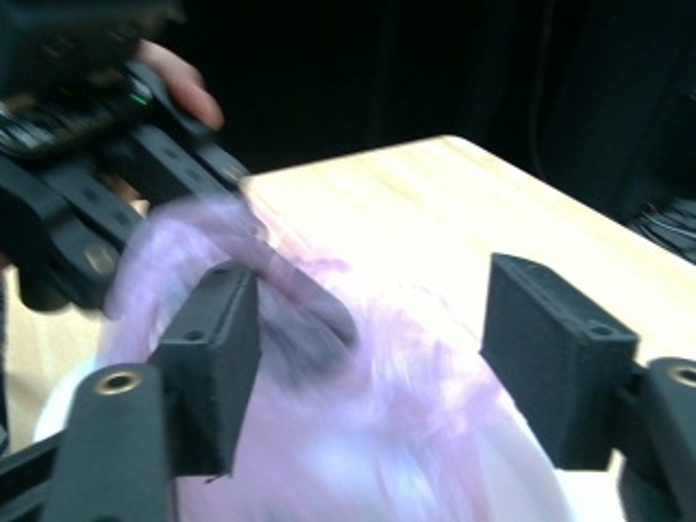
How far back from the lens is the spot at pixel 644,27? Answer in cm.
134.8 centimeters.
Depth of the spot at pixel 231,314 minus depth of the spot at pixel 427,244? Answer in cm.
-40.0 centimeters.
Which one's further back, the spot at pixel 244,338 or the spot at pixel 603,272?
The spot at pixel 603,272.
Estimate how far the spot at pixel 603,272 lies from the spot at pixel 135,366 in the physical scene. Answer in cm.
48.4 centimeters.
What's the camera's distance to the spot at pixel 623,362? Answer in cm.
7.2 centimeters.
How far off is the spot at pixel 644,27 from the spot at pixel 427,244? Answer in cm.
131.9 centimeters.
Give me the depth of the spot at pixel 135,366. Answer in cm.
6.7 centimeters.
